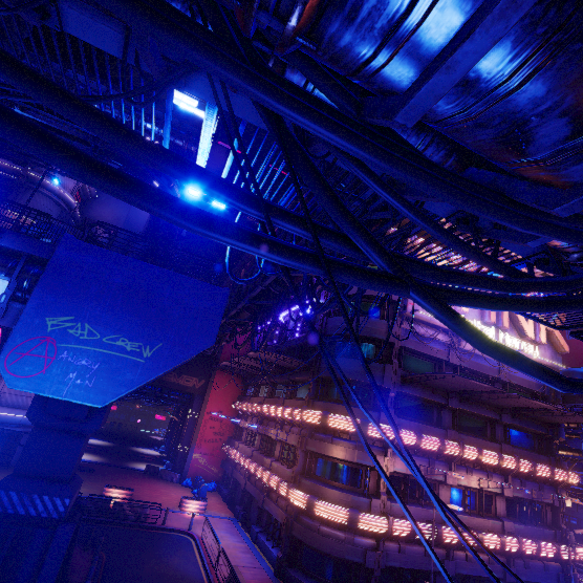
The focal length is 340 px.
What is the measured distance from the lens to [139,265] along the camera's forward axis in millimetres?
14630

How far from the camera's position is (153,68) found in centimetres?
350

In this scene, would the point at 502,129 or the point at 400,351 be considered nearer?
the point at 502,129

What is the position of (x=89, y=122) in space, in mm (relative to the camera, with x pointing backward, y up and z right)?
(-1954, 1005, -1199)

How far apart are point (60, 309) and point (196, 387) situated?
30.4 metres

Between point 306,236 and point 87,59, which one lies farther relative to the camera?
point 87,59

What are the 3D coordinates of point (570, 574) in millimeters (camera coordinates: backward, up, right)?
(-22239, -18215, 17991)

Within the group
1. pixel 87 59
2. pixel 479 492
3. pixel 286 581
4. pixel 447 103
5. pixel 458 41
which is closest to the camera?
pixel 458 41

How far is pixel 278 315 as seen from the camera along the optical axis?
1644 centimetres

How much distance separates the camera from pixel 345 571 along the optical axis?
18620 mm

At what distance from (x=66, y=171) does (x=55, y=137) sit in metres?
0.17

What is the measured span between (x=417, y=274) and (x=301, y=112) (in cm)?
149

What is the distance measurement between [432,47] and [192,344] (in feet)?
46.7

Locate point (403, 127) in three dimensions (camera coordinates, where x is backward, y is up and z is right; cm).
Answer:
(-220, 108, 73)

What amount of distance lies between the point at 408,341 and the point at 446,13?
23380 millimetres

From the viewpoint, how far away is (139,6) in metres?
1.85

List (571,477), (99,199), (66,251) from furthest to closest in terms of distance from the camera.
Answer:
(99,199), (571,477), (66,251)

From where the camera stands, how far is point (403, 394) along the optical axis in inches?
889

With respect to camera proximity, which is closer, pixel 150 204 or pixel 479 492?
pixel 150 204

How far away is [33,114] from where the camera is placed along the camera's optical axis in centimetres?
1903

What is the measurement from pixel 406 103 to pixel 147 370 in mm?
14079

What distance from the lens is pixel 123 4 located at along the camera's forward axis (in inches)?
72.2

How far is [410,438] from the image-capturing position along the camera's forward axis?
2043cm
